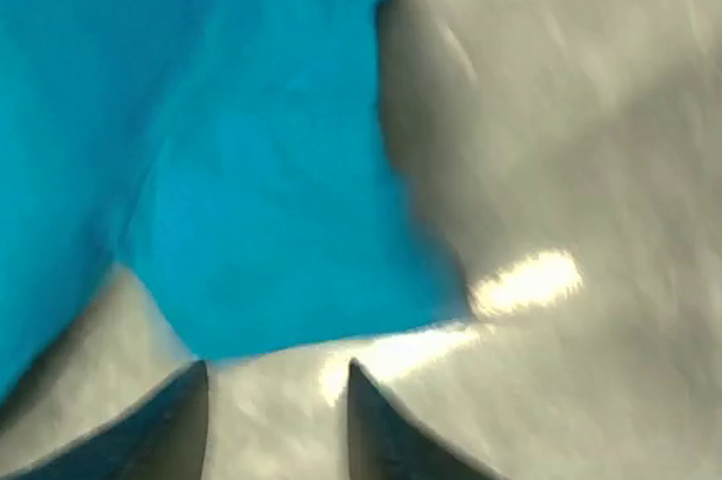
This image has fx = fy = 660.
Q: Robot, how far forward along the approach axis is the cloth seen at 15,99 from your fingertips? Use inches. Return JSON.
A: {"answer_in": 7.5}
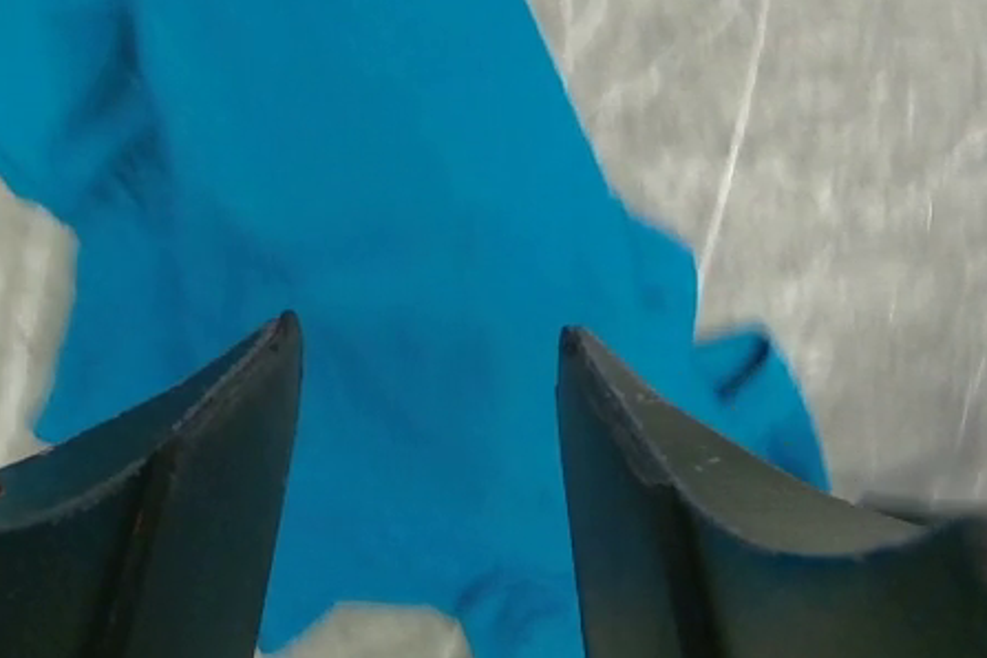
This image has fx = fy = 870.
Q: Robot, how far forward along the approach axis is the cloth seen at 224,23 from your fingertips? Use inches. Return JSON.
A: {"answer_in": 6.9}
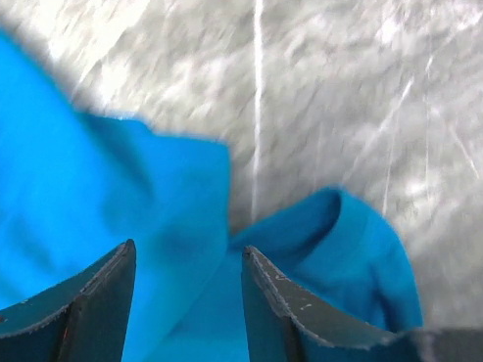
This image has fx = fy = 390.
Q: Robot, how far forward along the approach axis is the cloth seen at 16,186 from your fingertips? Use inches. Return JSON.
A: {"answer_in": 1.7}
